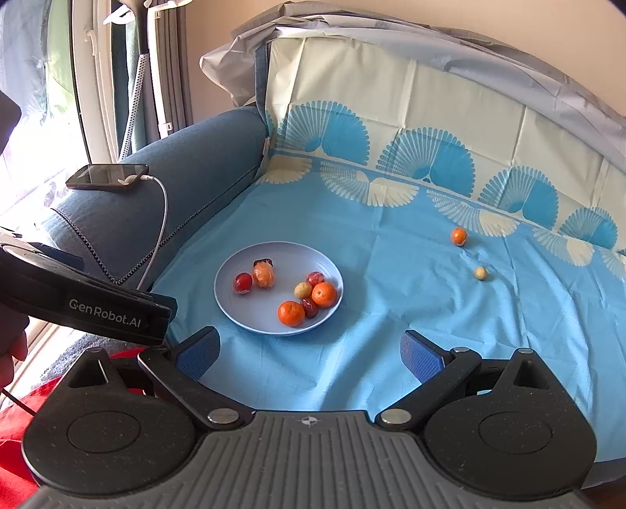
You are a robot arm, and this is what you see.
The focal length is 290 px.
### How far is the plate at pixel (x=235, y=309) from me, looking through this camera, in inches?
16.4 in

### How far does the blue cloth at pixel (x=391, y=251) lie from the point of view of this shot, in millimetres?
558 mm

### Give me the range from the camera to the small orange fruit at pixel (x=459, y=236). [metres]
0.562 m

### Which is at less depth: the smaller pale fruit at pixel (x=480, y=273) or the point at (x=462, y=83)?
The smaller pale fruit at pixel (x=480, y=273)

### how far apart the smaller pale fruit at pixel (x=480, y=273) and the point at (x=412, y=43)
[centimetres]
57.0 cm

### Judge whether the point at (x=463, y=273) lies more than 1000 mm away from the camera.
No

